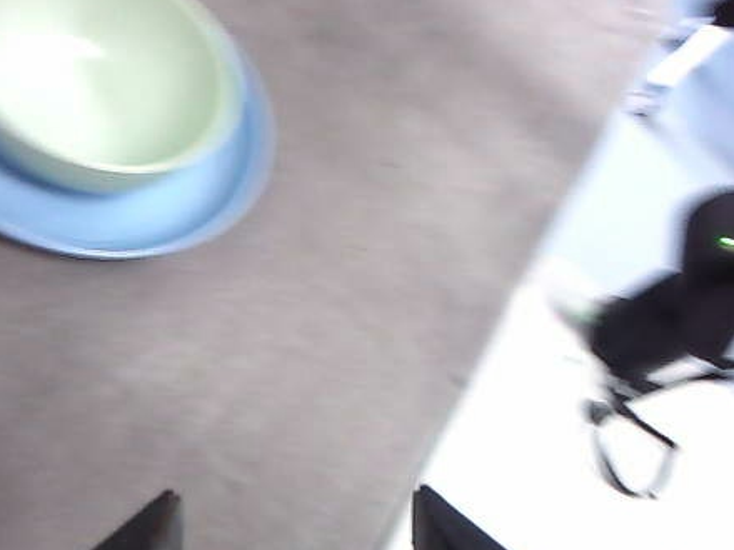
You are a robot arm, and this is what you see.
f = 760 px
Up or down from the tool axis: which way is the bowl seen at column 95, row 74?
up
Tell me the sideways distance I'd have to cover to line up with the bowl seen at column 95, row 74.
left: 118 millimeters
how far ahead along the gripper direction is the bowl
357 millimeters
